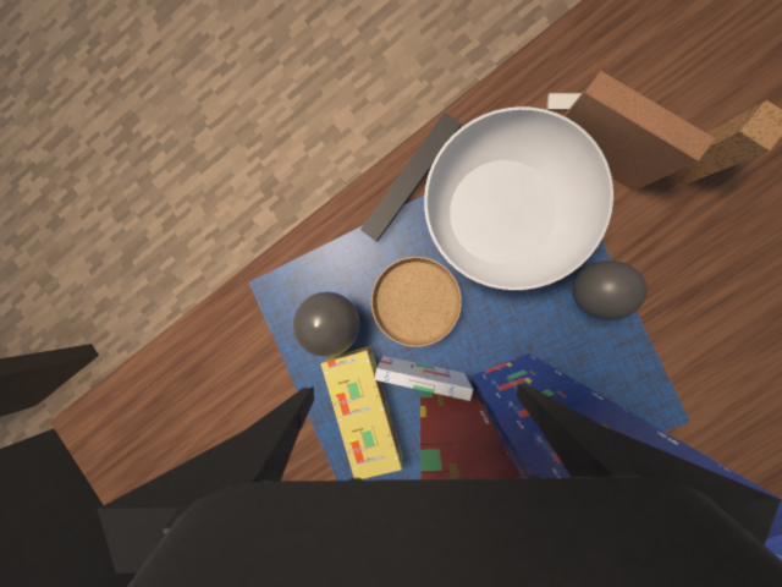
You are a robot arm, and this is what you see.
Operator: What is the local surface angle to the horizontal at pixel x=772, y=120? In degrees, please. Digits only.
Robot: 0
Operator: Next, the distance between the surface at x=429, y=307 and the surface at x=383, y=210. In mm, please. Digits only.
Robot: 117
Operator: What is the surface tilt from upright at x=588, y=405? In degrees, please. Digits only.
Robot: 0
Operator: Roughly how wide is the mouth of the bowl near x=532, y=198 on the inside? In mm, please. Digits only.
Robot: 160
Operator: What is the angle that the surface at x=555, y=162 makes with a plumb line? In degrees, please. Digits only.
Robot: 43
